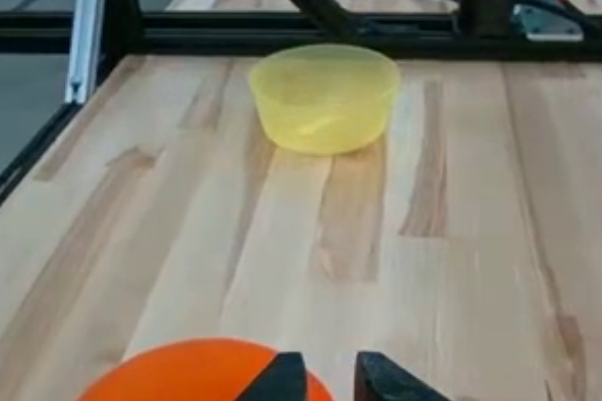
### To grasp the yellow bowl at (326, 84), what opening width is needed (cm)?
10.5

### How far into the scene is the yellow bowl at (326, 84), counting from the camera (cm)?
55.9

